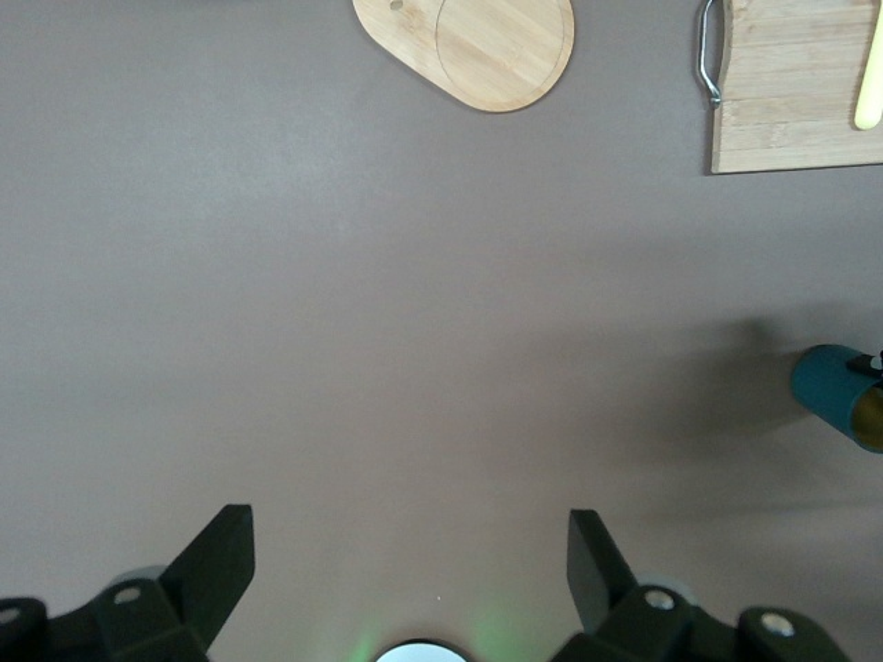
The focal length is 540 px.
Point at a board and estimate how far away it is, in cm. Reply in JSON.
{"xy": [494, 54], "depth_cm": 49.9}
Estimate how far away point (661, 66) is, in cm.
50.5
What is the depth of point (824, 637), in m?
0.09
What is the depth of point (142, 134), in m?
0.54
